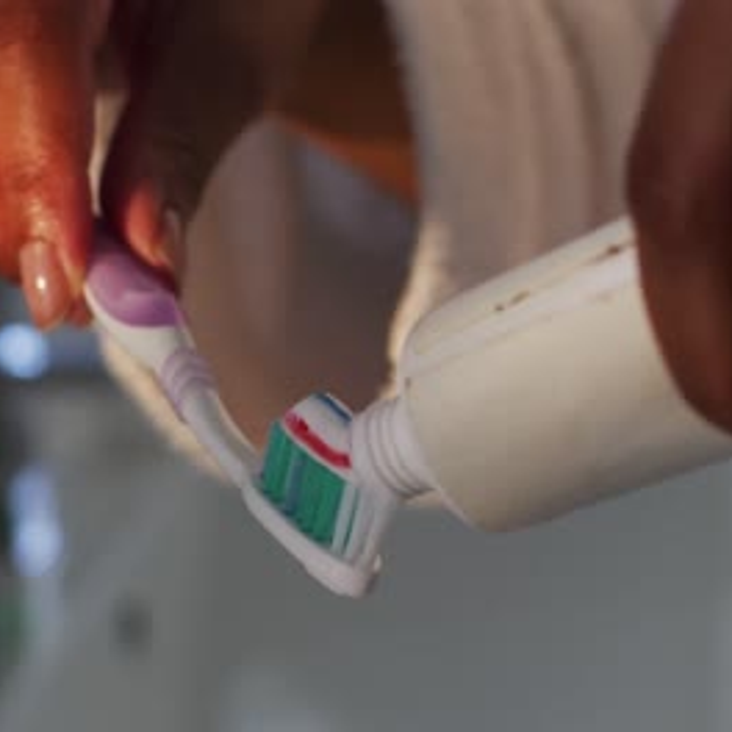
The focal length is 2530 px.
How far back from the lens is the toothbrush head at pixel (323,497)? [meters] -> 0.40 m
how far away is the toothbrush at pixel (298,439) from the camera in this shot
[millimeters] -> 411 mm
